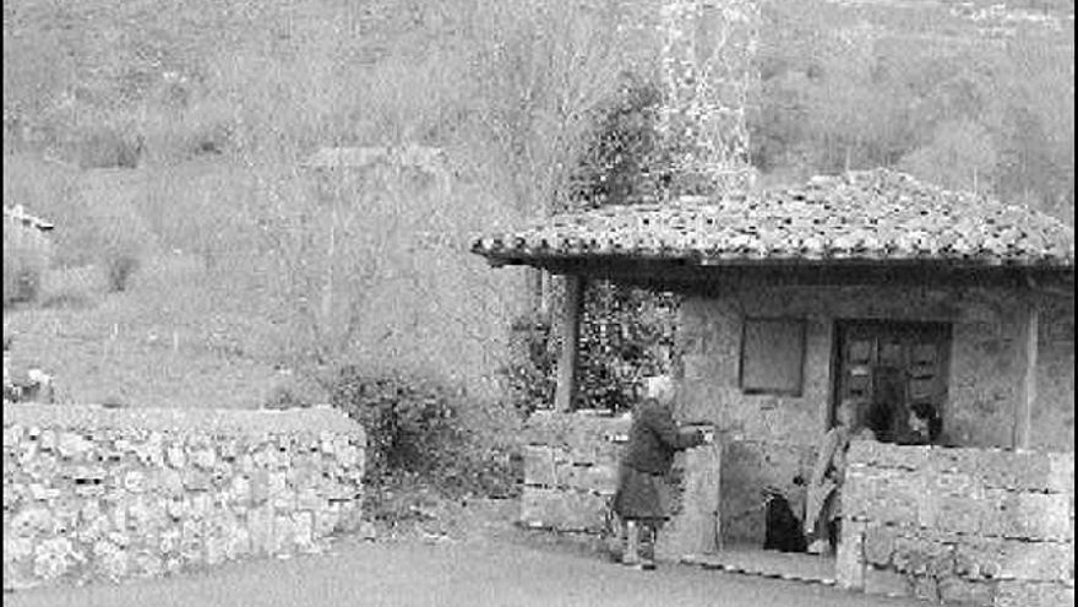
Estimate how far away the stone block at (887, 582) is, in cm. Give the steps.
Edge pixels: (864, 581), (911, 587)
Real size ≈ 34.6 cm
Size in the image = sqrt((911 - 864)^2 + (587 - 581)^2) = 47 px
Focal length ≈ 1530 px
Depth = focal length * real size / size in the image = 1530 * 34.6 / 47 = 1126.3 cm
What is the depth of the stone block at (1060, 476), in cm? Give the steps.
Edge pixels: (1060, 452), (1060, 493)
Real size ≈ 28.6 cm
Size in the image = 493 - 452 = 41 px
Depth = focal length * real size / size in the image = 1530 * 28.6 / 41 = 1067.3 cm
